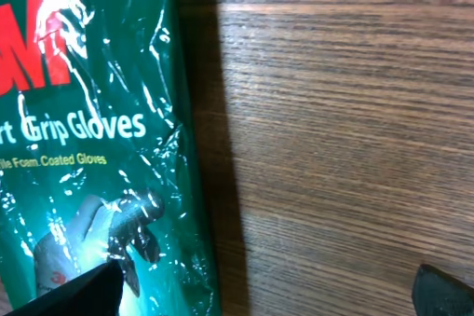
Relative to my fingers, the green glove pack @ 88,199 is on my left.
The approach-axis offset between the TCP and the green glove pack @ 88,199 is 3.2 cm.
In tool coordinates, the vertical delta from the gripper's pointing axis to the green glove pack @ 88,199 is 0.9 cm up.
